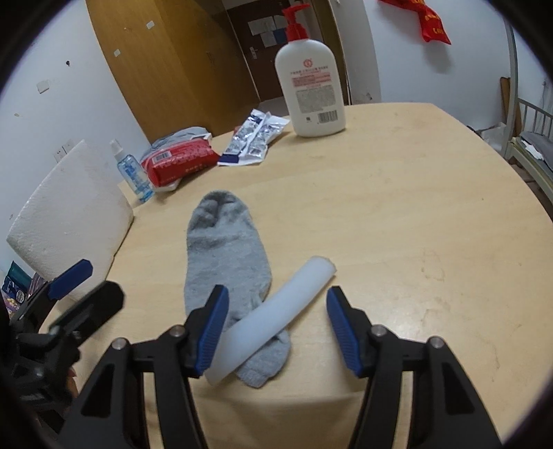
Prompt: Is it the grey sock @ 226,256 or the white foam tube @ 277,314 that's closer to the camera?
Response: It's the white foam tube.

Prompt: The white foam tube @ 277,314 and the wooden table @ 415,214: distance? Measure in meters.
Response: Close to 0.141m.

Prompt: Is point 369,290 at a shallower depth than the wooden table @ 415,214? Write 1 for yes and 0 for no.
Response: 1

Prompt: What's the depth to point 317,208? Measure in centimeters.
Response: 19.1cm from the camera.

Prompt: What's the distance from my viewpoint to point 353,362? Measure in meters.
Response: That's 0.067m.

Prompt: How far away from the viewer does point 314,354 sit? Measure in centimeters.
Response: The depth is 11.4cm.

